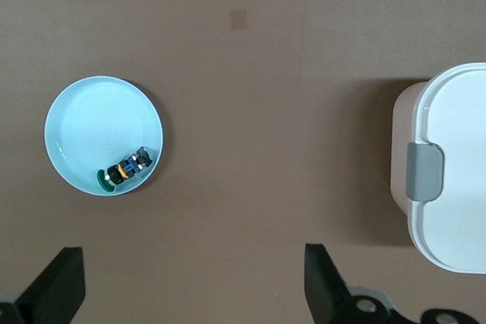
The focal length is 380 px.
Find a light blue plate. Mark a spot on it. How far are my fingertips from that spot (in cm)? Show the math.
Where the fingertips would meet: pixel (196, 252), depth ≈ 16.4 cm
Light blue plate: pixel (100, 120), depth ≈ 58.1 cm
Forward = object depth - fingertip depth = 58.1 - 16.4 = 41.7 cm
Right of the fingertips ≈ -17.7 cm
Down from the fingertips ≈ -4.7 cm
Total distance = √(forward² + right² + down²) = √(41.7² + (-17.7)² + (-4.7)²) = 45.5 cm
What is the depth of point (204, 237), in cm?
58.8
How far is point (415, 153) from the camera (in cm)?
40.6
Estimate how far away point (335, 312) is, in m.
0.107
